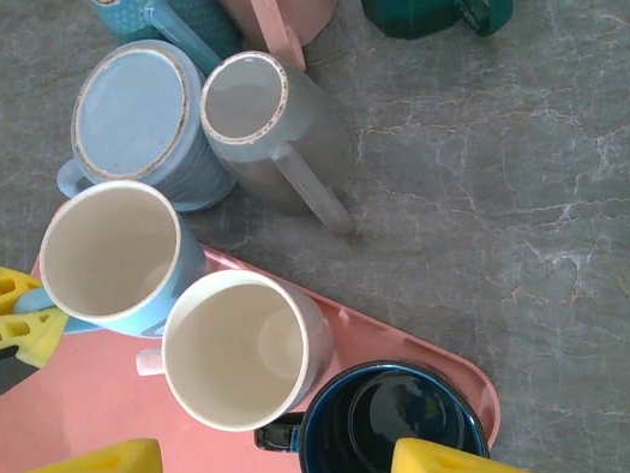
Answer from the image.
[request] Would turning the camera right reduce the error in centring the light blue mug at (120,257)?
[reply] No.
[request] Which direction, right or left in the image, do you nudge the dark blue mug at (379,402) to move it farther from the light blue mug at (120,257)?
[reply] Right.
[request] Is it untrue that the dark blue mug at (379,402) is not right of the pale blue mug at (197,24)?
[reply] Yes.
